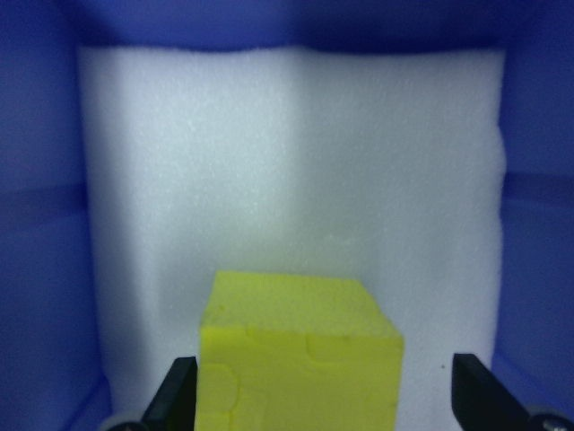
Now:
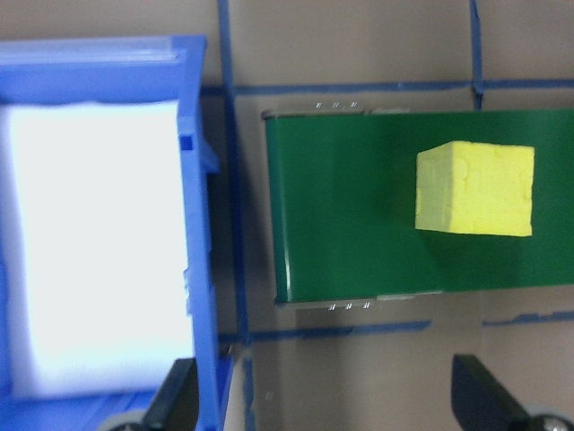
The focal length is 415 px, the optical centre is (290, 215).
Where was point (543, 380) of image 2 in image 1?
out of view
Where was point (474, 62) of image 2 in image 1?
out of view
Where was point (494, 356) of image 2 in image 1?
out of view
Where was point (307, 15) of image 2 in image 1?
out of view
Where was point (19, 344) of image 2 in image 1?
out of view
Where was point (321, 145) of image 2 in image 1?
out of view
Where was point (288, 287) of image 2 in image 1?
out of view
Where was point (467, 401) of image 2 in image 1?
on the gripper
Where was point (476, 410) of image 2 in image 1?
on the gripper
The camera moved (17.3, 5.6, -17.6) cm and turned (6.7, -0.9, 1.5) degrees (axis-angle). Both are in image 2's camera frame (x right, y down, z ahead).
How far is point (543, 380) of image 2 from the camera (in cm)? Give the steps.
Same point in image 1: out of view, so can't triangulate
Estimated depth ≈ 41.6 cm
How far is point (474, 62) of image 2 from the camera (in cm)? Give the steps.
Same point in image 1: out of view, so can't triangulate
Estimated depth ≈ 40.3 cm
